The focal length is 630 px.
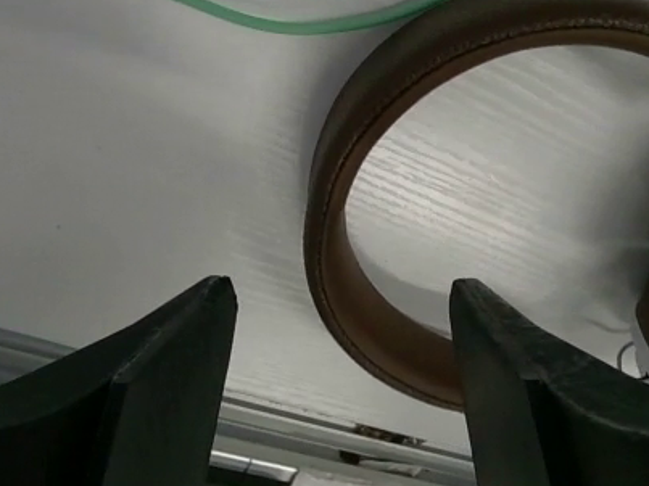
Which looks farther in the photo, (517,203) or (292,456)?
(292,456)

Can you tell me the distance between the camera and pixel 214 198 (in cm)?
21.1

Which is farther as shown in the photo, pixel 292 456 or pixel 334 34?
pixel 292 456

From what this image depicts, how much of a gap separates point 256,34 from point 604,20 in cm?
9.4

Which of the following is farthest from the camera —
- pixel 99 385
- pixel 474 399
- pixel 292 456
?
pixel 292 456

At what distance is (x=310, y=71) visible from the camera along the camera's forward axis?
0.614 feet

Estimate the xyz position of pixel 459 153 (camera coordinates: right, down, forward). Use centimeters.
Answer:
(4.5, -3.0, 20.5)

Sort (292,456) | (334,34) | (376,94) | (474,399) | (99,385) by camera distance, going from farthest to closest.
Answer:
(292,456) → (334,34) → (376,94) → (474,399) → (99,385)

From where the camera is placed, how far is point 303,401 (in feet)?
0.88

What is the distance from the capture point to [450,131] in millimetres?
201

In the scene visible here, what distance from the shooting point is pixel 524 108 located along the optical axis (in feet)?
0.65

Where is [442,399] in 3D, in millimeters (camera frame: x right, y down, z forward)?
(41, 54, 218)

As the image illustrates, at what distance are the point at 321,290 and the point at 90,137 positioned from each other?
8.5cm

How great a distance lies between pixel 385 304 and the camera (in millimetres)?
232

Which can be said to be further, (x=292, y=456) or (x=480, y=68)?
(x=292, y=456)

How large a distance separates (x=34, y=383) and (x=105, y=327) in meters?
0.16

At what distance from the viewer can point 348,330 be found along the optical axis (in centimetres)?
20.4

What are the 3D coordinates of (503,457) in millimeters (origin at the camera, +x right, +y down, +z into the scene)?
(27, 33, 95)

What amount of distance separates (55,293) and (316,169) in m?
0.11

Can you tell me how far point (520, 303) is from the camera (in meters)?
0.24

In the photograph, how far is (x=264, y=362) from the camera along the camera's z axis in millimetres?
255

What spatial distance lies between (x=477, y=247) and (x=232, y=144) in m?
0.10

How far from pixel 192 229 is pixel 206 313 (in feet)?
0.31
